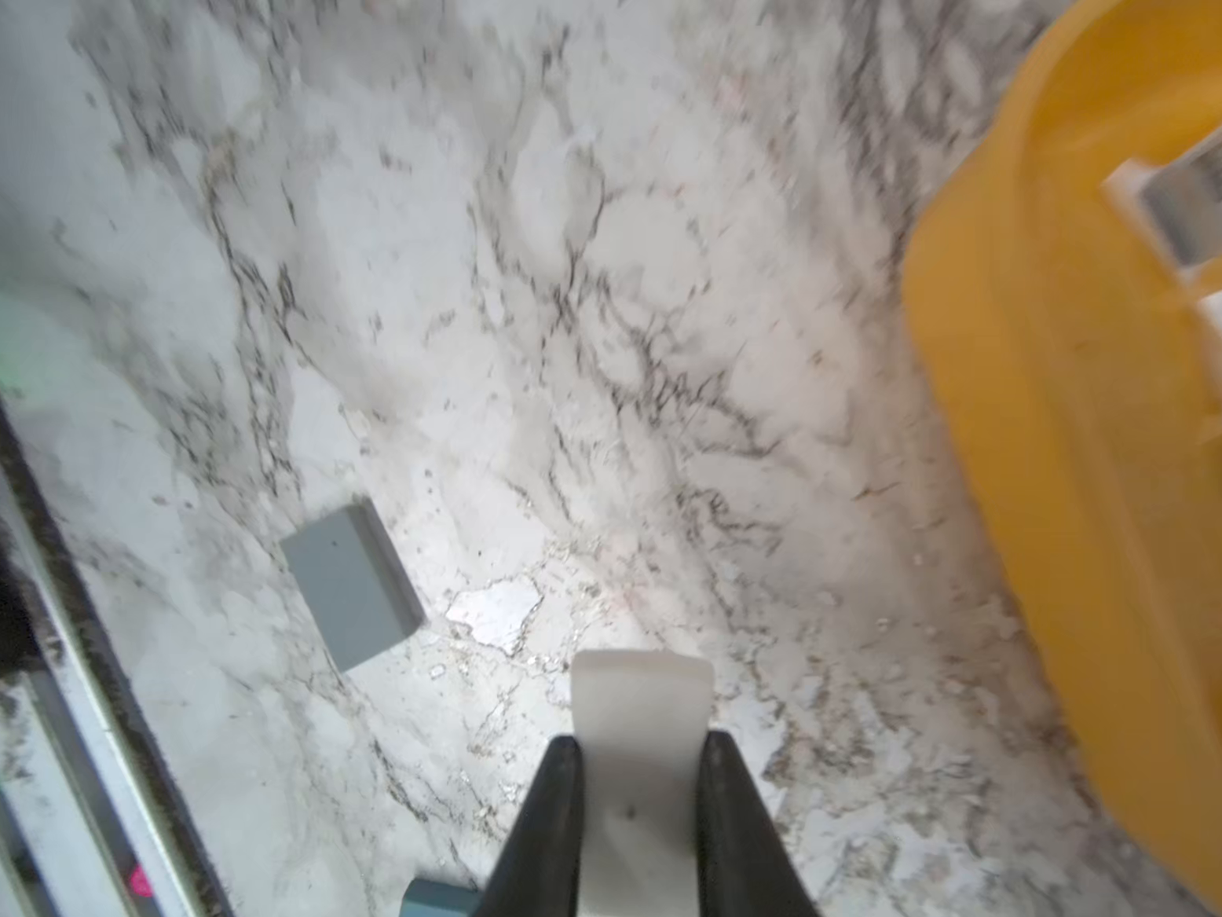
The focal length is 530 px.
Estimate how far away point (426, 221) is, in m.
0.18
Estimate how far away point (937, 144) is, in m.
0.18
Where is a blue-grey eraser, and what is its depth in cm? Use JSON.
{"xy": [342, 558], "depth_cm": 16.6}
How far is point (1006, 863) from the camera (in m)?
0.18
